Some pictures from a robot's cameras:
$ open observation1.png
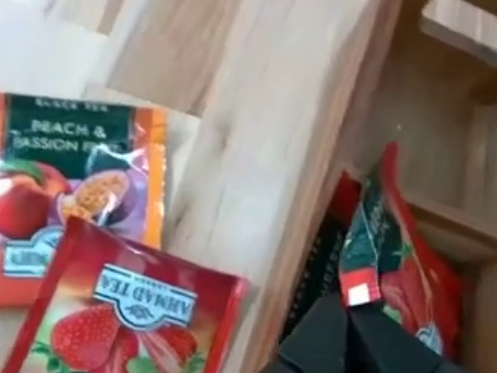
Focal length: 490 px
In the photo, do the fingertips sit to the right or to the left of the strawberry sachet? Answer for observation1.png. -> right
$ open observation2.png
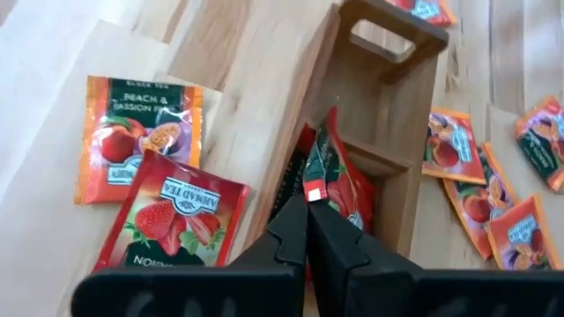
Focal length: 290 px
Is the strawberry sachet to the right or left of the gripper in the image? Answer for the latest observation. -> left
